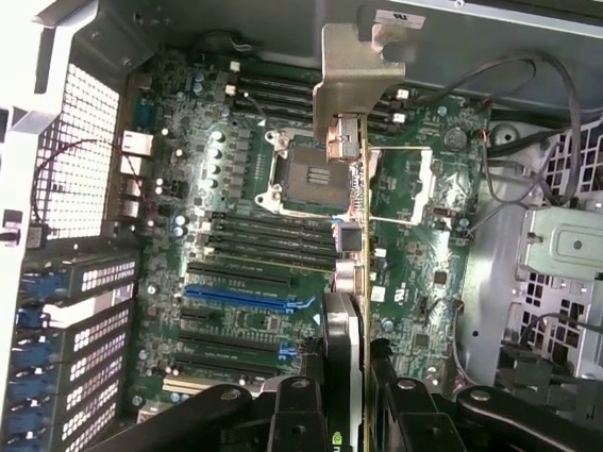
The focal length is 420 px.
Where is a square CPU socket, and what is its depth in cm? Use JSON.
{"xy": [308, 180], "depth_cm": 36.6}
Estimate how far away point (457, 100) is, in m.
0.371
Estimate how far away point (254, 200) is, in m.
0.366
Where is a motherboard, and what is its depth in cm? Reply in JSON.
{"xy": [243, 206], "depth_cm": 36.6}
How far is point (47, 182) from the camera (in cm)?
24.9
